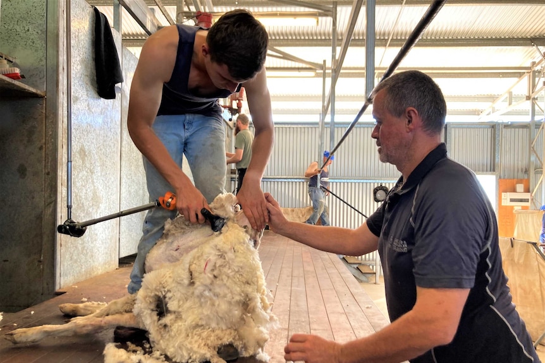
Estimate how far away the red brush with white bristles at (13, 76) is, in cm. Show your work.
Edges: (2, 74), (20, 74)
Actual size ≈ 11.9 cm
Size in the image = 20 − 2 = 18 px
Focal length ≈ 370 px
Depth = focal length × actual size / size in the image = 370 × 11.9 / 18 = 244.6 cm
